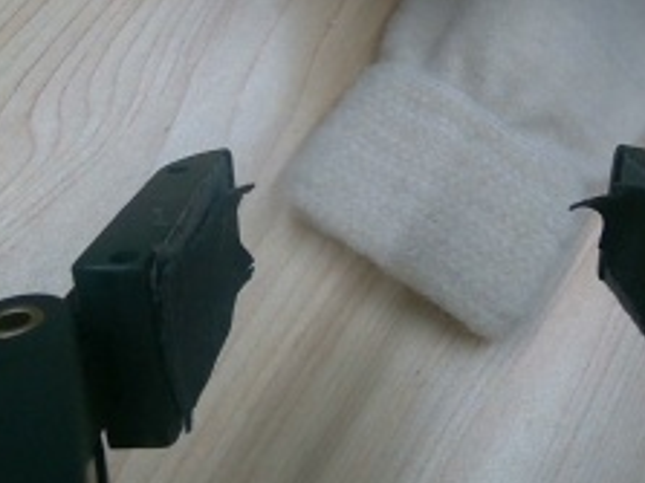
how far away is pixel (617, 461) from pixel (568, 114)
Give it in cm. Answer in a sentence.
From pixel (568, 114) to pixel (617, 461) it is 9.4 centimeters.
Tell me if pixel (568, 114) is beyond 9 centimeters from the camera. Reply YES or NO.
YES
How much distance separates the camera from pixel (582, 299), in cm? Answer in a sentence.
The distance between the lens and pixel (582, 299) is 17.5 centimeters.
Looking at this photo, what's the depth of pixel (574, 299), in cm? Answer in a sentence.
The camera is separated from pixel (574, 299) by 17.4 centimeters.
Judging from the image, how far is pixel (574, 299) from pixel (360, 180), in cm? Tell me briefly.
Straight-line distance, pixel (574, 299) to pixel (360, 180): 7.1 centimeters.
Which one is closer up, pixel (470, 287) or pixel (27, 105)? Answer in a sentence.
In the comparison between pixel (470, 287) and pixel (27, 105), the closer to the camera is pixel (470, 287).
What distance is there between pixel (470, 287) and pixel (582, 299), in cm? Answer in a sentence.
Pixel (470, 287) and pixel (582, 299) are 4.1 centimeters apart.
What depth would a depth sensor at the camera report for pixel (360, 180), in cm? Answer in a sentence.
Along the camera's viewing axis, pixel (360, 180) is 16.5 centimeters out.
